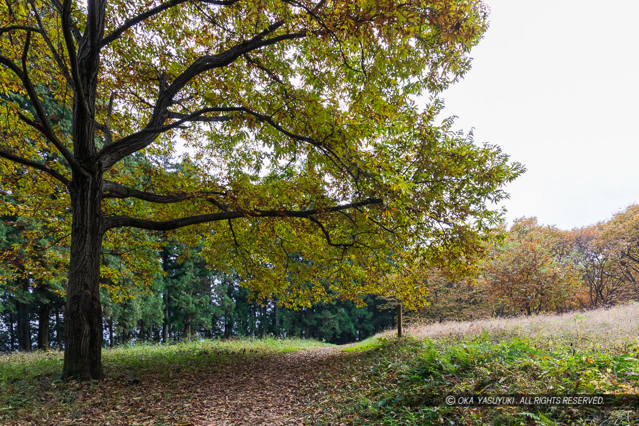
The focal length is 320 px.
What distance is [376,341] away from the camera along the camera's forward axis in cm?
1340

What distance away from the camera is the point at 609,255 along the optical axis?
24344 millimetres

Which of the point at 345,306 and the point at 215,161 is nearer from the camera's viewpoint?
the point at 215,161

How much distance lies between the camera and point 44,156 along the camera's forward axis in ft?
40.3

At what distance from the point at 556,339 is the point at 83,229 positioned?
383 inches

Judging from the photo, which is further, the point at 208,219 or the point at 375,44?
the point at 208,219

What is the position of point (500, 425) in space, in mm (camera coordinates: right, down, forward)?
(1941, 2286, 3432)

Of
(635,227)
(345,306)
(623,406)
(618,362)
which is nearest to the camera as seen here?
(623,406)

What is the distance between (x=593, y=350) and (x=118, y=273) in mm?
11048

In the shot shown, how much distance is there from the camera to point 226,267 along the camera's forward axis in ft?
38.4

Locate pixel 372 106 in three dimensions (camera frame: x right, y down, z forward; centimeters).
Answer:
(100, -200, 599)

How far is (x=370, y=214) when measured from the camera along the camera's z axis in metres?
6.79

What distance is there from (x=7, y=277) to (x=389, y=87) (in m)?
11.8

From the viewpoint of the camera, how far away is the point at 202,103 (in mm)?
9594

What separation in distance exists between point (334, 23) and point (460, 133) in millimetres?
4867

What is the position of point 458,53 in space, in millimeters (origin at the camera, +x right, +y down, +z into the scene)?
(2688, -3093, 6184)

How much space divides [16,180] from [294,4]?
9203 mm

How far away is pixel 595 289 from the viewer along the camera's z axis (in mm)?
26438

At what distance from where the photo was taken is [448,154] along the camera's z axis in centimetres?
773

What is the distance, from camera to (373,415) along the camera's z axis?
4.57 metres

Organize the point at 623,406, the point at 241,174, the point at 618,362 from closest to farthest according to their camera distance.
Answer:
the point at 623,406 < the point at 618,362 < the point at 241,174

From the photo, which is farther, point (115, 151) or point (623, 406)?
point (115, 151)

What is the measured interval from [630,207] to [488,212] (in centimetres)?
2878
